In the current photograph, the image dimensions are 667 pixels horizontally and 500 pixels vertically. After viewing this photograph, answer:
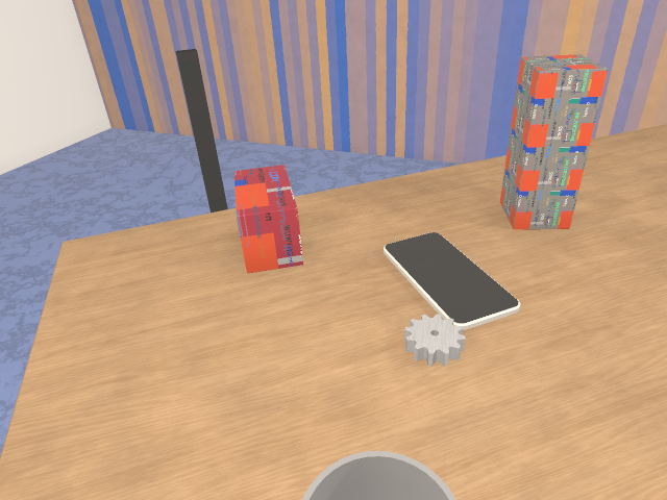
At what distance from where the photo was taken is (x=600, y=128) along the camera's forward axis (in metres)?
2.406

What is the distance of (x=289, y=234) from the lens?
52.4cm

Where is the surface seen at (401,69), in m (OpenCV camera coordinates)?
(0.375, -0.993, 2.643)

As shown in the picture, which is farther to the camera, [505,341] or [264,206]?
[264,206]

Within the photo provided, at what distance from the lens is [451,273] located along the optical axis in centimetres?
50.5

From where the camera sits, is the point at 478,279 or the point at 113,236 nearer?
the point at 478,279

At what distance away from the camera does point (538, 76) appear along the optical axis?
0.493m

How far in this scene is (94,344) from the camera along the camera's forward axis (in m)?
0.455

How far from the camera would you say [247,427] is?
366 mm

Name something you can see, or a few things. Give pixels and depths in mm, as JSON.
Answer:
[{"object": "box", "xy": [549, 139], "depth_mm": 524}, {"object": "gear", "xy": [435, 340], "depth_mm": 414}, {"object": "phone", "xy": [450, 280], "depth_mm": 494}]

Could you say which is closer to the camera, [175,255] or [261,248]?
[261,248]

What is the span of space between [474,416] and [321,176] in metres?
2.445

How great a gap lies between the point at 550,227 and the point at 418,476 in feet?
1.447

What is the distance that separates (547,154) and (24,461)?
0.562m

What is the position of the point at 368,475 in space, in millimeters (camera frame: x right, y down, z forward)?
(17, 111, 236)

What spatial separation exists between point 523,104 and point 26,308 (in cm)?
194.1

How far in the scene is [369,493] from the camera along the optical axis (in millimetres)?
245

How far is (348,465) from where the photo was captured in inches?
8.97
